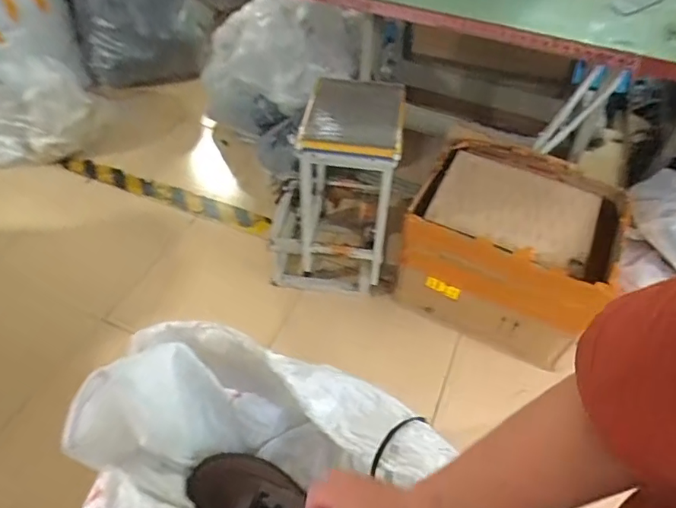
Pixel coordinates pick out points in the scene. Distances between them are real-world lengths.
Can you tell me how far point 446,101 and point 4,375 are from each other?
1.78 metres

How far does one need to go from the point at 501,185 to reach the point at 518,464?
107.7cm

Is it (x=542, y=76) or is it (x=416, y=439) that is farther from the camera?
(x=542, y=76)

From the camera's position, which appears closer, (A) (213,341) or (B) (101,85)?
(A) (213,341)

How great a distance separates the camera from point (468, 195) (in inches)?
53.74

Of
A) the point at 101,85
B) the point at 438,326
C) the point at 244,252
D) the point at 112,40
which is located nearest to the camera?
the point at 438,326

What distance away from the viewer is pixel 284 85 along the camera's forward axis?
5.526 ft

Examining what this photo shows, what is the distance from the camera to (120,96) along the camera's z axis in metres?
2.12

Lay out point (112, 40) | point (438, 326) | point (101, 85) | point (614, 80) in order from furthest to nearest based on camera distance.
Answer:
point (101, 85), point (112, 40), point (438, 326), point (614, 80)

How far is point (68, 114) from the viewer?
1.80m

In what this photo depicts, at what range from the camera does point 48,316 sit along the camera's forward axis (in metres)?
1.38

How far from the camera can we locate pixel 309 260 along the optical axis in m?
1.43

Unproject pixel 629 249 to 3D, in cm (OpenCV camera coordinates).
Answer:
(83.3, -1.2, 140.4)

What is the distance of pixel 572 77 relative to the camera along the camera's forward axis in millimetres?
2175

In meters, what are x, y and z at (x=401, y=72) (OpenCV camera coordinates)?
(0.272, -0.771, 2.095)

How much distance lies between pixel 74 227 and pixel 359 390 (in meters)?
1.34

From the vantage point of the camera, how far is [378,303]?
1.57m

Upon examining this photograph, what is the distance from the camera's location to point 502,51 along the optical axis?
1.68m

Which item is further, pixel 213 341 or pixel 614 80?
pixel 614 80

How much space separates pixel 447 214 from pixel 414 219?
12.5cm

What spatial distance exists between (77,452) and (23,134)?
1531mm

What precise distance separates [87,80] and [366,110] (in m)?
1.49

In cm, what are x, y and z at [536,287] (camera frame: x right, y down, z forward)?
(49.2, 8.4, 122.2)
